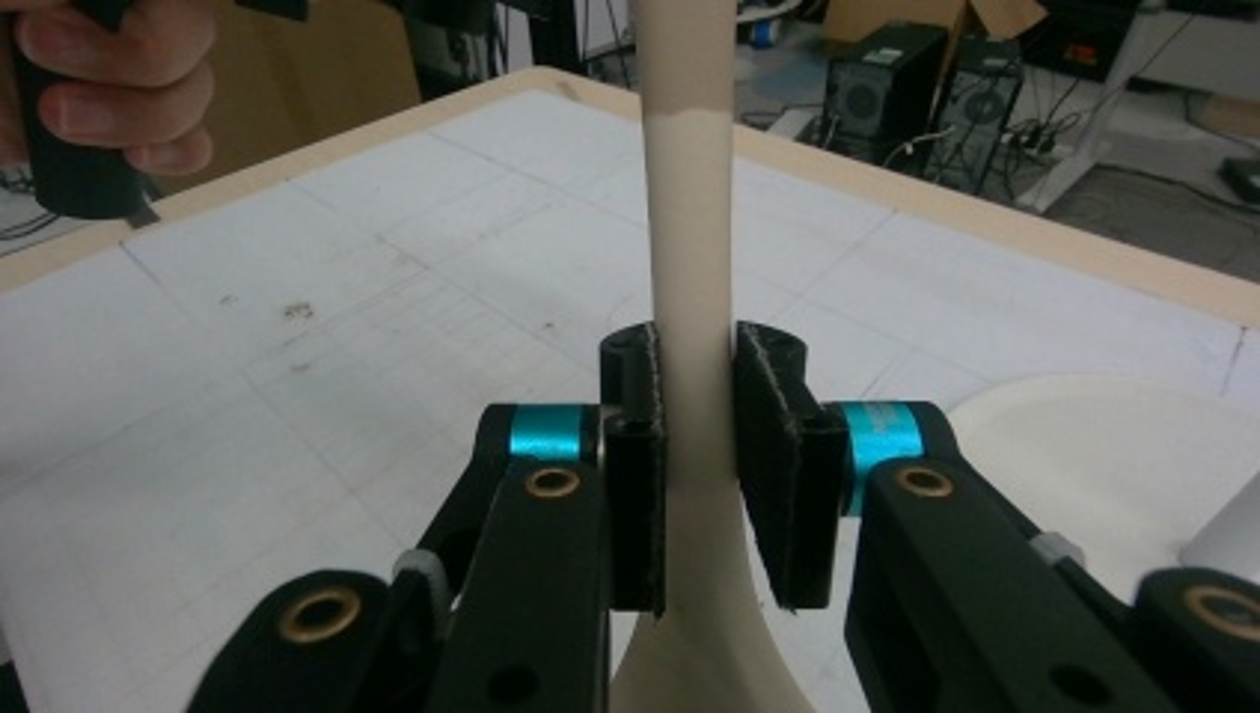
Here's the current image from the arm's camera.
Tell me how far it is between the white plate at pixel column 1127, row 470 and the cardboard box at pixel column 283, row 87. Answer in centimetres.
approx. 206.8 cm

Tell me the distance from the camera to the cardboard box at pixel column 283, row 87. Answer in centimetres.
approx. 178.0 cm

